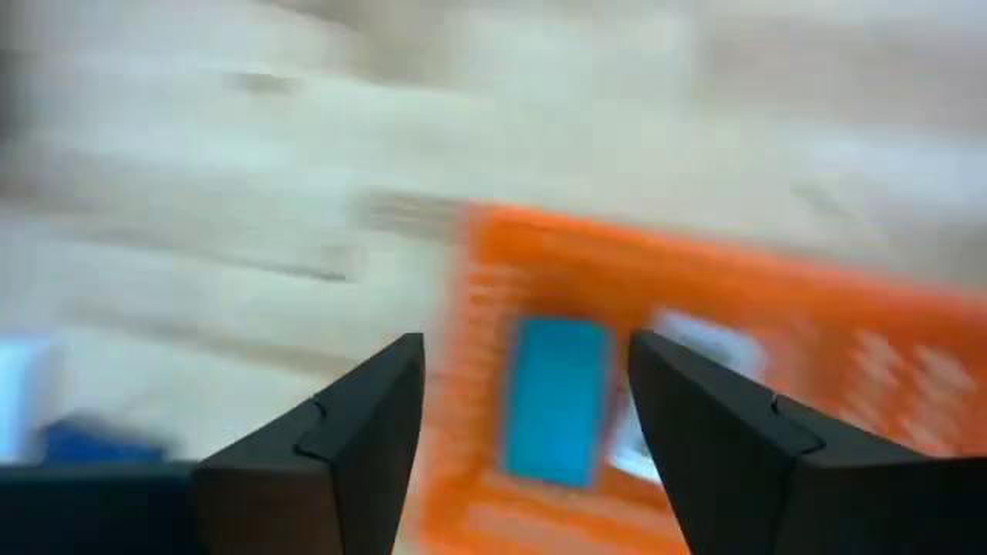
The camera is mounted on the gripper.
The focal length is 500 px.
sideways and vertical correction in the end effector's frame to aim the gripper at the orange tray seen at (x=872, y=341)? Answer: 12.8 centimetres right, 3.0 centimetres down
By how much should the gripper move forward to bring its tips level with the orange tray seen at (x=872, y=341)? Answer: About 6.6 centimetres
